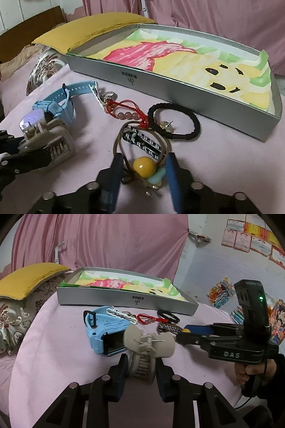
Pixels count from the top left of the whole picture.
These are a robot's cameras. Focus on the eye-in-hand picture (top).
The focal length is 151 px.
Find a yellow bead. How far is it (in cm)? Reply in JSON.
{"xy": [144, 166], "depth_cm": 11.0}
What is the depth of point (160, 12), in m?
1.129
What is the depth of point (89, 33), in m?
0.507
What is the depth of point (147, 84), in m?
0.177
